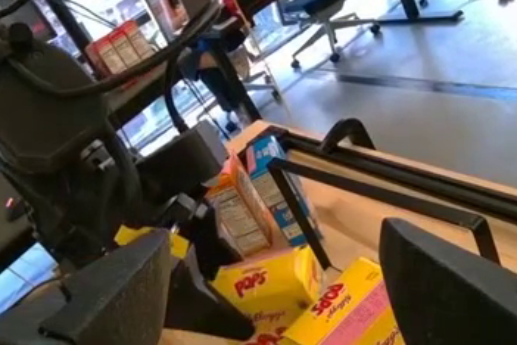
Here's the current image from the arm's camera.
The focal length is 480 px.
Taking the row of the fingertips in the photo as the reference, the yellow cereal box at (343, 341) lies below it.
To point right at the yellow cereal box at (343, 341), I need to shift 4.8 centimetres right and 12.1 centimetres down.
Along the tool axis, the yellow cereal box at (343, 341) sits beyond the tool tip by 10.3 centimetres.
